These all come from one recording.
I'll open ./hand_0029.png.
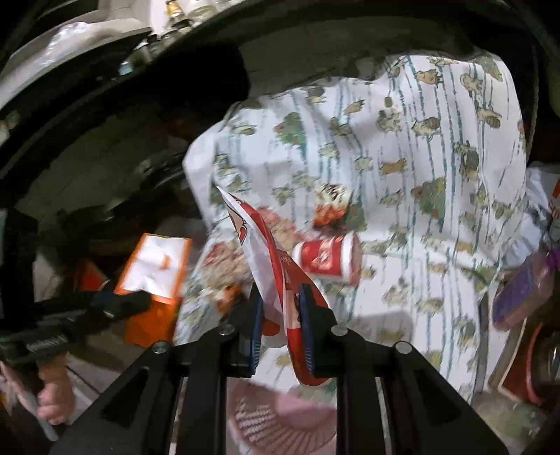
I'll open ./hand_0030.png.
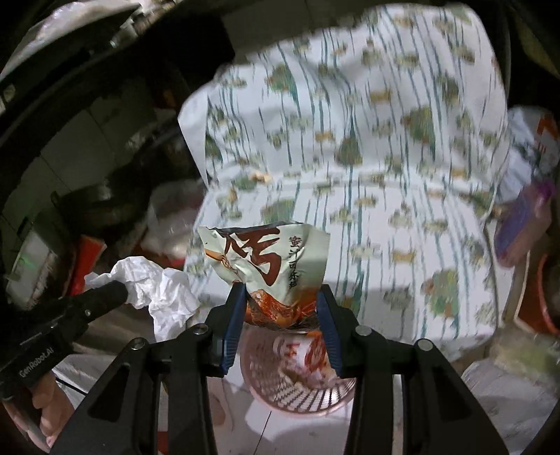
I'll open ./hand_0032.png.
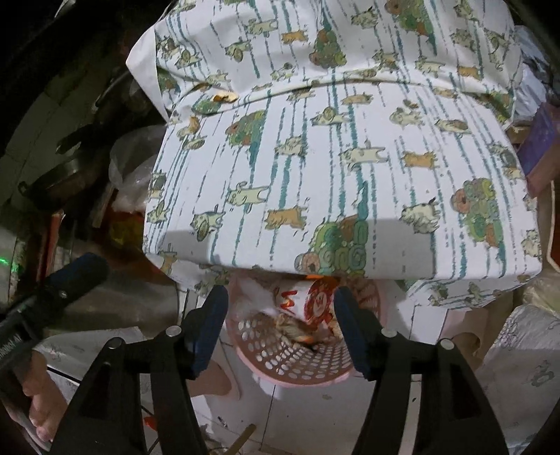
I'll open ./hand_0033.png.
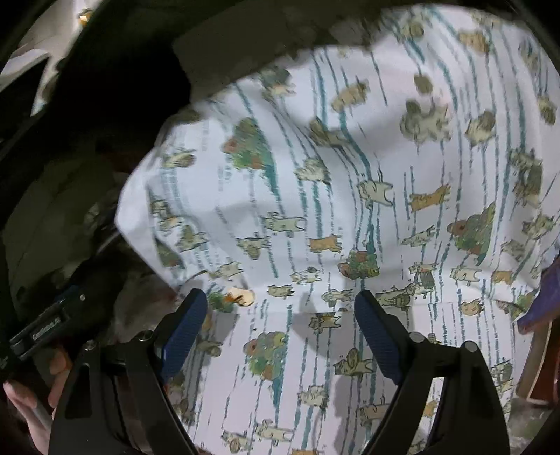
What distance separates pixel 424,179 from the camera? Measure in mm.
142 mm.
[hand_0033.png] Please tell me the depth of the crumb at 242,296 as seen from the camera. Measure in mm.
330 mm.
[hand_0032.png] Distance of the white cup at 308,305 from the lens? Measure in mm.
339 mm.
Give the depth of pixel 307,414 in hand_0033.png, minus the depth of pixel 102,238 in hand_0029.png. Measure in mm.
-226 mm.
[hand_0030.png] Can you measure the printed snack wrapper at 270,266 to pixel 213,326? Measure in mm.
41 mm.
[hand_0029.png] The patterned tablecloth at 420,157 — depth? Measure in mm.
242 mm.
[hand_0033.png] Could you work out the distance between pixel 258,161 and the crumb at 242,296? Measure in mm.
206 mm.
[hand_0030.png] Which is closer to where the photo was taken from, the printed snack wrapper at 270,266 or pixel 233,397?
The printed snack wrapper at 270,266.
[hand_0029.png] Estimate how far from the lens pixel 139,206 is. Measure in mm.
568 mm.
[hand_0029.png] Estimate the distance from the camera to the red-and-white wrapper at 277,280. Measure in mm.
104 mm.
